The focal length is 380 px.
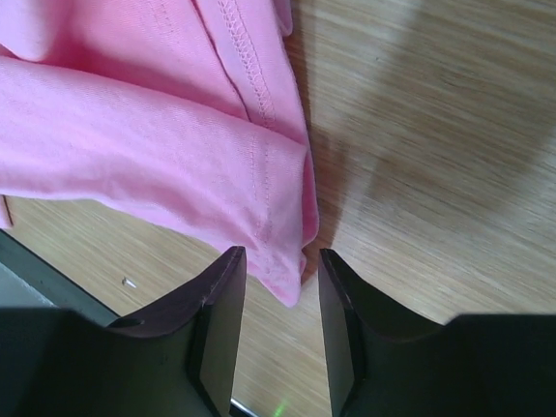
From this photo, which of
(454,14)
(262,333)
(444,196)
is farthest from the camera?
(262,333)

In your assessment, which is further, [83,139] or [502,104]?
[83,139]

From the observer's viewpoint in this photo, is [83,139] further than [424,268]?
Yes

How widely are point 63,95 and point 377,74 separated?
0.459ft

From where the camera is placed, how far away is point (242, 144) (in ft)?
0.500

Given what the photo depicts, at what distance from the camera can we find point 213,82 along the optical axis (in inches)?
6.13

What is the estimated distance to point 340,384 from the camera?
0.282ft

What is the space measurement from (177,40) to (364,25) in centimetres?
7.7

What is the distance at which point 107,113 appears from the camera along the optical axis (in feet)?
0.558

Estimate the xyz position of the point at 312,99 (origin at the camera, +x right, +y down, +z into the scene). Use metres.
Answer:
(0.013, -0.041, 0.141)

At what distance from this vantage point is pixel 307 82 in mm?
138

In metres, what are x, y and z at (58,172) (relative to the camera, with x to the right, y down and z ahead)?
(-0.120, -0.020, 0.208)

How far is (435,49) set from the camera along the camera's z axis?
110mm

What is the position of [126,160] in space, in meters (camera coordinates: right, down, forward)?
(-0.074, -0.024, 0.186)

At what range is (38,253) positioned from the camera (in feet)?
1.493

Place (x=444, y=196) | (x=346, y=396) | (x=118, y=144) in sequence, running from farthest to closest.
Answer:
(x=118, y=144) > (x=444, y=196) > (x=346, y=396)

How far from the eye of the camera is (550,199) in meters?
0.116

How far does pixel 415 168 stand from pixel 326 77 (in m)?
0.045

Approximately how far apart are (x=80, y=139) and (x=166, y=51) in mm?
68

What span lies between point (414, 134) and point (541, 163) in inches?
1.51

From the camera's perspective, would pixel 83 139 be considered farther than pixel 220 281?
Yes

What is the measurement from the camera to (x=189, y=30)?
146 mm

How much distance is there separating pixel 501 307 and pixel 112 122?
0.602 feet
